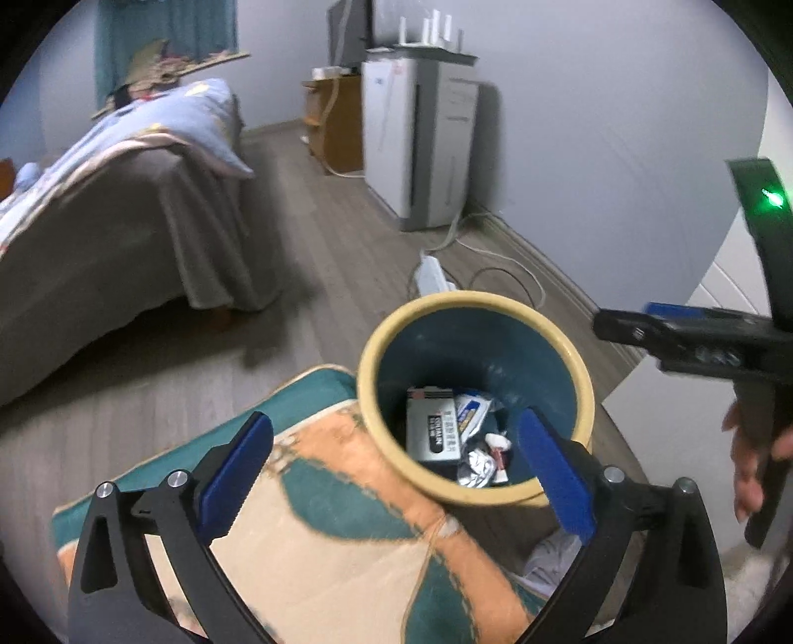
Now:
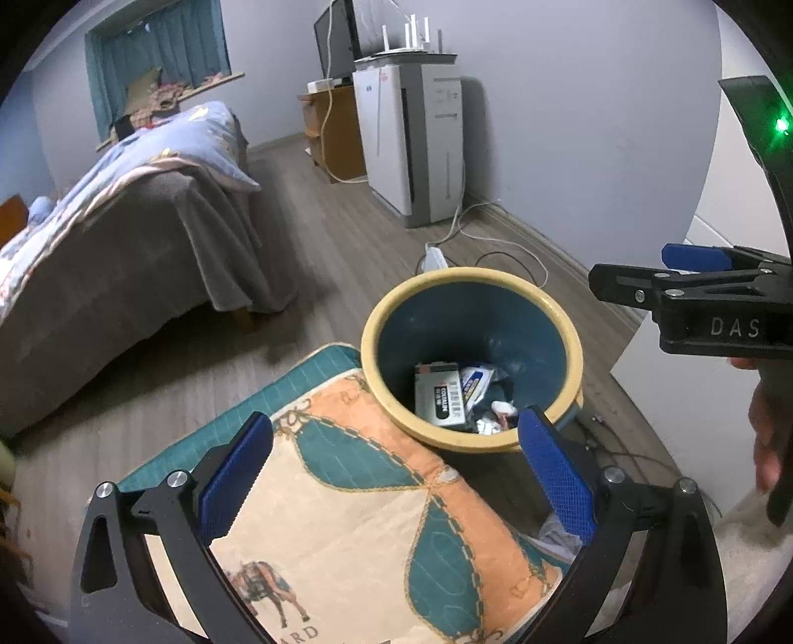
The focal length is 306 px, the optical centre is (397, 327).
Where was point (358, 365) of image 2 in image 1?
[352, 395]
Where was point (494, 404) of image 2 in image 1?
[489, 437]
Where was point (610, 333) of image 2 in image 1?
[607, 367]
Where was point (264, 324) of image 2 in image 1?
[244, 323]
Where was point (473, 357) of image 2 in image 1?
[468, 384]
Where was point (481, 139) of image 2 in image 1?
[489, 147]
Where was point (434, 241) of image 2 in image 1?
[430, 249]
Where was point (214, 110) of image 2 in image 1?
[214, 87]
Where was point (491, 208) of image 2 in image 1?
[492, 220]
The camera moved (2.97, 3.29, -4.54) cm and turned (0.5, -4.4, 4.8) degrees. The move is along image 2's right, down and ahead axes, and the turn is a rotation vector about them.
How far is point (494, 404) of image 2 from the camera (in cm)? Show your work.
Same point in image 1: (489, 437)
Lens distortion: too large to triangulate
Depth by eye ~ 45.6 cm
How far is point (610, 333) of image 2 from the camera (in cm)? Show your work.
Same point in image 1: (607, 367)
Lens distortion: too large to triangulate
Depth by eye ~ 63.7 cm
